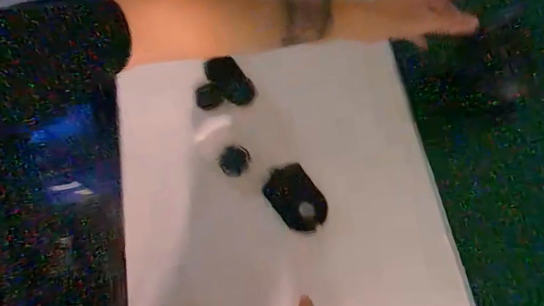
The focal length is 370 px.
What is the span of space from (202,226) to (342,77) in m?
0.281

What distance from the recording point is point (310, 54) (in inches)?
19.97

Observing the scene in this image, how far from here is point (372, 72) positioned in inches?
20.20

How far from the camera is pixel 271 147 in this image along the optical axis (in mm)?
535

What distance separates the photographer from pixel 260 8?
37.8 cm

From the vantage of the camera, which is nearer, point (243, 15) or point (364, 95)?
point (243, 15)

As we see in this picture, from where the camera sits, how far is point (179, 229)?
0.461m

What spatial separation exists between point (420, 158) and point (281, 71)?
232 millimetres

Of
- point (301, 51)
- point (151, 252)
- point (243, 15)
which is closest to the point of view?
point (243, 15)

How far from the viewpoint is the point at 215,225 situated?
1.538 ft

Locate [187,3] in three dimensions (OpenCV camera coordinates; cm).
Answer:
(-8.3, -14.5, 35.9)

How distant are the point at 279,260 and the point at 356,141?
20.3cm

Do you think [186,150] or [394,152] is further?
[394,152]

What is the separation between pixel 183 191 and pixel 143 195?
4.7 cm

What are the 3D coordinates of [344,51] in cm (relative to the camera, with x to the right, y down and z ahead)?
(10.1, -14.0, 50.4)

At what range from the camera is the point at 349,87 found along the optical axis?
52.2cm

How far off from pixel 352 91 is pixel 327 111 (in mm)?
46

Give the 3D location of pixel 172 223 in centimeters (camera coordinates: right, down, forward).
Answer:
(-12.4, 8.8, 45.9)

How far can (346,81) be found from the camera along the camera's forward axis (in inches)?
20.46

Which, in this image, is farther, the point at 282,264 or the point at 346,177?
the point at 346,177

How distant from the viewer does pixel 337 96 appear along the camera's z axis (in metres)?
0.528

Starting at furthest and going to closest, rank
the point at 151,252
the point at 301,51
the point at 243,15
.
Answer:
1. the point at 301,51
2. the point at 151,252
3. the point at 243,15

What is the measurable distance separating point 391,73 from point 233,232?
0.308 metres
